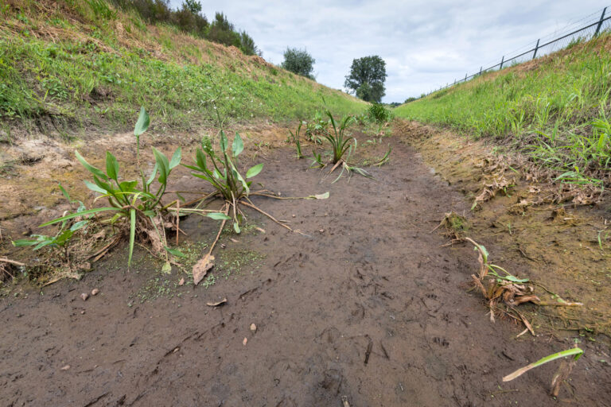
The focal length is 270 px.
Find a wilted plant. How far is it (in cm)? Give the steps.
Location: (133, 196)
Edges: (141, 109), (165, 269)
Size in pixels = √((165 - 141)² + (269 - 109)²) = 162 px
Physical size ≈ 48.9 cm
Depth = focal length · physical size / size in pixels = 270 · 48.9 / 162 = 81.5 cm
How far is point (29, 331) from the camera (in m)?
0.59
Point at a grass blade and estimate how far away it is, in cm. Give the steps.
Location: (132, 234)
Edges: (128, 266), (133, 208)
Size in pixels = √((133 - 128)² + (266 - 208)²) = 58 px
Physical size ≈ 15.7 cm
Depth = focal length · physical size / size in pixels = 270 · 15.7 / 58 = 73.1 cm
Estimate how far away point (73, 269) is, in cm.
73.1
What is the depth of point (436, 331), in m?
0.64
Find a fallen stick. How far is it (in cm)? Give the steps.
Location: (559, 304)
Edges: (535, 303), (582, 304)
Size in pixels = √((582 - 535)² + (304 - 303)²) = 47 px
Physical size ≈ 11.0 cm
Depth = focal length · physical size / size in pixels = 270 · 11.0 / 47 = 63.2 cm
